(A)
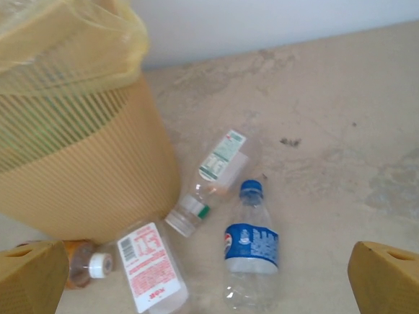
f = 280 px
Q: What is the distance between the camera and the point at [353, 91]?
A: In camera coordinates, the point at [353, 91] has a depth of 48.0 centimetres.
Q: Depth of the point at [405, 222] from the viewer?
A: The point at [405, 222] is at a depth of 33.7 centimetres.
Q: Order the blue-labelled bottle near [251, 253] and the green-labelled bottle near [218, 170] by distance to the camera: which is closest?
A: For the blue-labelled bottle near [251, 253] versus the green-labelled bottle near [218, 170], closer to the camera is the blue-labelled bottle.
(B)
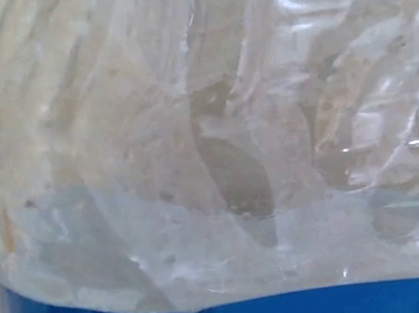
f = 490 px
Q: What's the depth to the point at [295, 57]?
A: The distance from the camera to the point at [295, 57] is 9.2 centimetres.
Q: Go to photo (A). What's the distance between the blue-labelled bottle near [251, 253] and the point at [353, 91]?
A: The blue-labelled bottle near [251, 253] and the point at [353, 91] sit about 33.9 centimetres from each other.
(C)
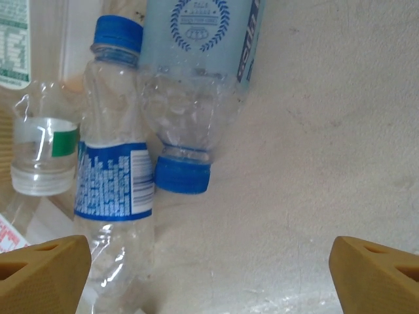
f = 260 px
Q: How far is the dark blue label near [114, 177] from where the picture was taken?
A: From where the picture was taken, the dark blue label near [114, 177] is about 13.2 centimetres away.
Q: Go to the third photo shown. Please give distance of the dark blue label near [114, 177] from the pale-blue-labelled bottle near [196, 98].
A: Measured in 3D, the distance from the dark blue label near [114, 177] to the pale-blue-labelled bottle near [196, 98] is 5.8 centimetres.
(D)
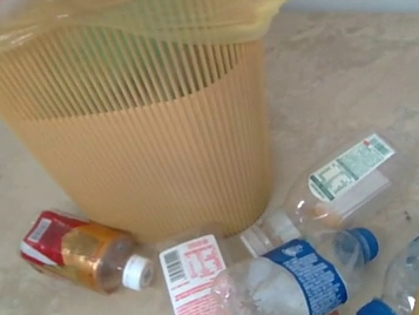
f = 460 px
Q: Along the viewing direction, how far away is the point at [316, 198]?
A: The range from the camera to the point at [316, 198] is 40.9 centimetres.
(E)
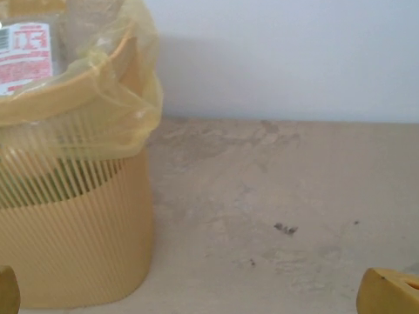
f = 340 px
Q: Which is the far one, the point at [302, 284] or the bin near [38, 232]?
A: Comparing how far the point at [302, 284] and the bin near [38, 232] are from the camera, the farther is the point at [302, 284].
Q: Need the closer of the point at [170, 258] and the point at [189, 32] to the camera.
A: Looking at the point at [170, 258] and the point at [189, 32], the camera sits closer to the point at [170, 258].
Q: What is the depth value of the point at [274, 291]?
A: The z-distance from the camera to the point at [274, 291] is 42.0 centimetres.
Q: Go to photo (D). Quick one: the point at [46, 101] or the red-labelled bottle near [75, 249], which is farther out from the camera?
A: From the camera's viewpoint, the farther of the red-labelled bottle near [75, 249] and the point at [46, 101] is the red-labelled bottle near [75, 249].
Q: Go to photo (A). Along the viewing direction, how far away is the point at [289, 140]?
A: The point at [289, 140] lies at roughly 44.9 centimetres from the camera.
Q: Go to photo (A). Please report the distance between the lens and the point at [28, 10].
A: Along the camera's viewing axis, the point at [28, 10] is 16.9 centimetres out.
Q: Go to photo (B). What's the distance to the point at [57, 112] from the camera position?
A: Relative to the camera, the point at [57, 112] sits at a depth of 10.1 centimetres.
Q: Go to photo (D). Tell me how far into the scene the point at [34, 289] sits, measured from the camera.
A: The point at [34, 289] sits 47.3 centimetres from the camera.
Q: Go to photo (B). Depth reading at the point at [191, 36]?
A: The depth at the point at [191, 36] is 9.4 centimetres.
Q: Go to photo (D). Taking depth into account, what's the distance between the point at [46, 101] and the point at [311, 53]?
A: In the real scene, the point at [46, 101] and the point at [311, 53] are separated by 41.0 centimetres, point to point.
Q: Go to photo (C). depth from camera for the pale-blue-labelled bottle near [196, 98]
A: Looking through the camera, the pale-blue-labelled bottle near [196, 98] is about 12.7 centimetres away.
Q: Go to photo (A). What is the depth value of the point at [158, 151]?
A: Measured from the camera, the point at [158, 151] is 35.0 centimetres away.
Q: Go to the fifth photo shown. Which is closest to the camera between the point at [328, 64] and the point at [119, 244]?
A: Of the point at [328, 64] and the point at [119, 244], the one in front from the camera's view is the point at [119, 244].
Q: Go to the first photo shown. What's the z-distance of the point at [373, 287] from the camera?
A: The estimated depth of the point at [373, 287] from the camera is 8.2 centimetres.
